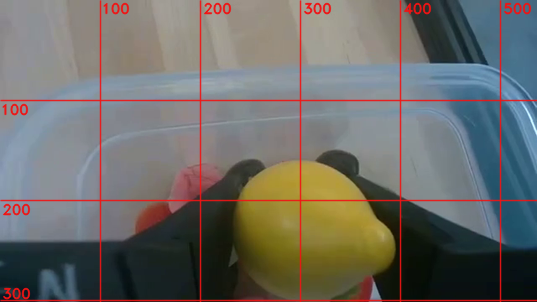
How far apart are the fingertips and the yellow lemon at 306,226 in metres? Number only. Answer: 0.036
